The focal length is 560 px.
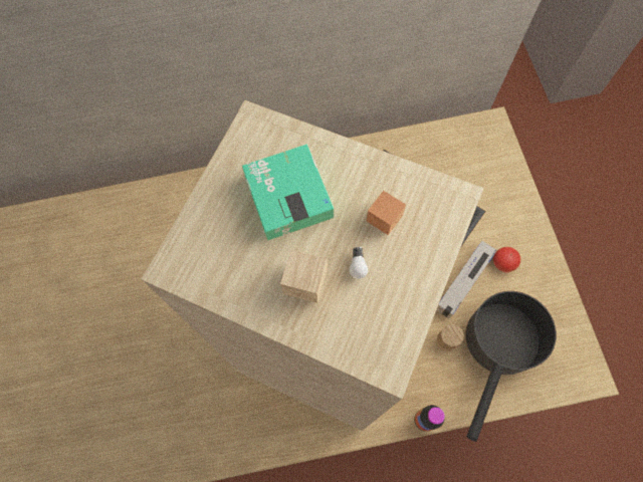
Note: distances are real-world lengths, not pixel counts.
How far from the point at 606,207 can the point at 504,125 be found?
0.851 metres

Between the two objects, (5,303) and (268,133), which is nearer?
(268,133)

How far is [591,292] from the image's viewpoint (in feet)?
6.534

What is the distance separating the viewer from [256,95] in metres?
1.338

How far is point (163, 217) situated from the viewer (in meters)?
1.414

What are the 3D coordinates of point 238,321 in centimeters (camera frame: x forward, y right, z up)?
(58.9, -8.8, -8.6)

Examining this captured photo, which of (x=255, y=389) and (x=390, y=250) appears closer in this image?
(x=390, y=250)

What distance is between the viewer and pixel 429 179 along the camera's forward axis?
0.647 metres

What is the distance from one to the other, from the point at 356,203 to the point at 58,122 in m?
0.926

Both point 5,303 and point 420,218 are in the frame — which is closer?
point 420,218

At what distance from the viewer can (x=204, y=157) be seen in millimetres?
1536

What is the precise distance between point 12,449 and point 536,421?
151.6cm

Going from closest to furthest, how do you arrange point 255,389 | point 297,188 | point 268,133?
point 297,188
point 268,133
point 255,389

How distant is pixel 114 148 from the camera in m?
1.404

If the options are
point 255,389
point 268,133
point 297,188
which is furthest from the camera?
point 255,389

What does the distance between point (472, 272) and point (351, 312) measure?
2.558ft

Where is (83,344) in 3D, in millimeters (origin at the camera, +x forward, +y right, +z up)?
(1298, -560, -245)

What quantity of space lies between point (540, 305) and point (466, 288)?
0.157 meters

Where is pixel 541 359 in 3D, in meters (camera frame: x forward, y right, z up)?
(1.211, 0.466, -0.253)

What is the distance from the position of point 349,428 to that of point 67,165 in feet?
3.154

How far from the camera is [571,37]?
6.673ft

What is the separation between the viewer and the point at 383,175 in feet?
2.133

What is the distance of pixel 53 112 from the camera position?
1.231m
